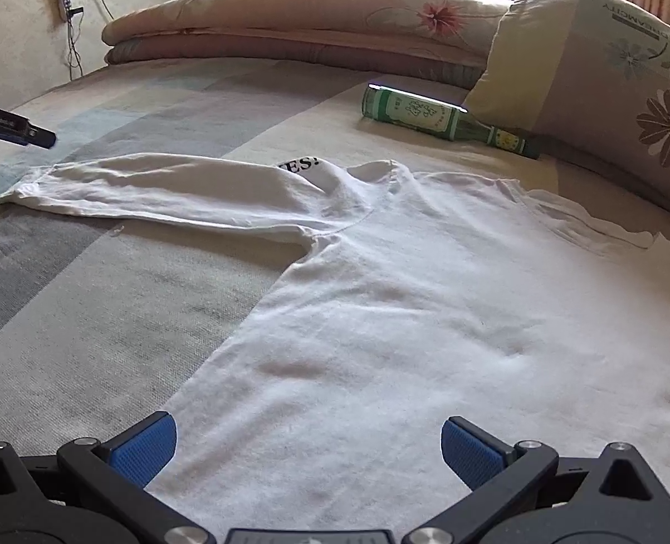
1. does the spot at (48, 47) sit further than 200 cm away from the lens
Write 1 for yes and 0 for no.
0
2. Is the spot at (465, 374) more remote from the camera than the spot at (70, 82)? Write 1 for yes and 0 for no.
0
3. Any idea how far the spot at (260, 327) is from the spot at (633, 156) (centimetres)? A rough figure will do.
52 cm
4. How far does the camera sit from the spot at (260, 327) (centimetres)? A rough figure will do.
24 cm
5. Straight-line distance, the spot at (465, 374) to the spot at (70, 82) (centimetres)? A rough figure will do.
126 cm
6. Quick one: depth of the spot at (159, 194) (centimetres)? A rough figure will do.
36 cm
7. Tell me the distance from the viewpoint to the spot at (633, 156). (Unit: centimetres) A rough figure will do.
43 cm
